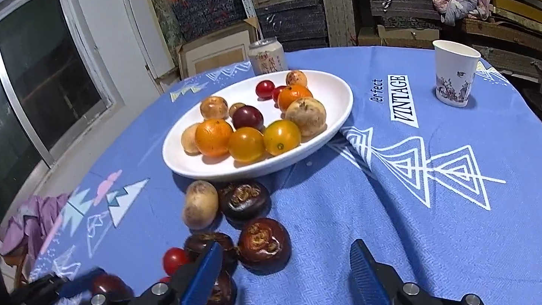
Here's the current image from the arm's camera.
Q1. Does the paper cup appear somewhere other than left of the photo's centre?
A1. Yes

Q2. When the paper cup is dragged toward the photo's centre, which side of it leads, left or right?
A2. Left

